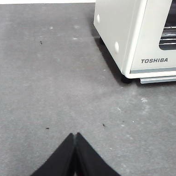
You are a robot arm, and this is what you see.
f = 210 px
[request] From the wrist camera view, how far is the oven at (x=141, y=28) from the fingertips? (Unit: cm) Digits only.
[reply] 19.9
